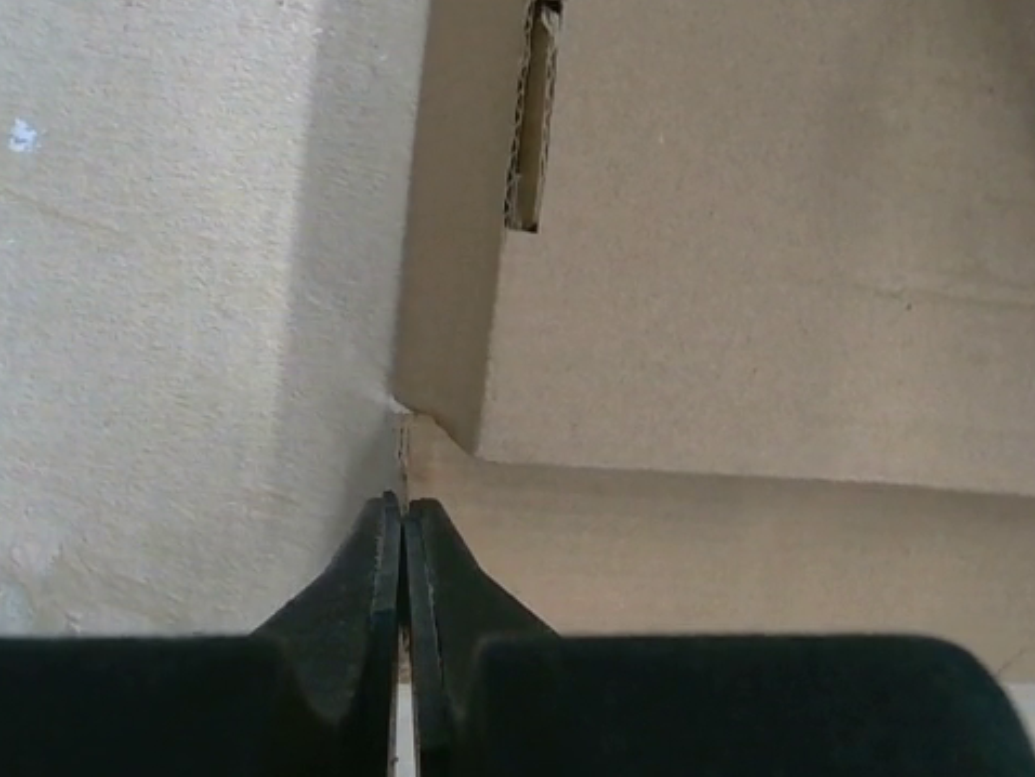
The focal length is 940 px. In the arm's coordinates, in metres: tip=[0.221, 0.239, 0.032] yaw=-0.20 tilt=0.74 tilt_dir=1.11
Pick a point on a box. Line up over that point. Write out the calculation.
Box: pixel (817, 55)
Where the gripper would land: (376, 456)
Error right in the picture ~ 0.052 m
Error up in the picture ~ 0.065 m
Picture right, in the arm's axes = (cos(yaw), sin(yaw)) = (cos(-0.20), sin(-0.20)) = (0.980, -0.199)
Picture up, in the arm's axes = (-sin(yaw), cos(yaw)) = (0.199, 0.980)
Move = error right * picture right + error up * picture up = 0.052 * (0.980, -0.199) + 0.065 * (0.199, 0.980) = (0.064, 0.053) m
Target = tip + move = (0.221, 0.239) + (0.064, 0.053) = (0.285, 0.292) m
Distance to move = sqrt(0.064**2 + 0.053**2) = 0.083 m
Already lined up (within 0.02 m)? 0.083 >= 0.02, so no
